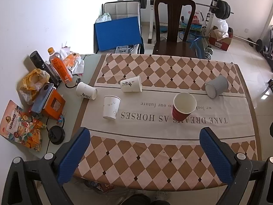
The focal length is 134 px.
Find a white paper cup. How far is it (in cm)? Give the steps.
Position in the image: (131, 84)
Endpoints: (120, 87), (141, 83)
Size in pixels = sqrt((141 - 120)^2 + (87 - 83)^2) = 21 px
Physical size ≈ 9.6 cm
Distance = focal length * physical size / size in pixels = 134 * 9.6 / 21 = 61.3 cm
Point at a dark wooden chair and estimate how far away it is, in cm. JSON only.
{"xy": [175, 28], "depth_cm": 126.9}
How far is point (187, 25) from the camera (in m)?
1.248
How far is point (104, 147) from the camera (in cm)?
47.6
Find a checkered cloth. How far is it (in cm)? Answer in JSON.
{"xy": [164, 71], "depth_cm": 69.7}
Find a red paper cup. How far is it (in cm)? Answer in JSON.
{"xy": [183, 106], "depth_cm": 51.0}
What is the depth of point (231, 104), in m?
0.568
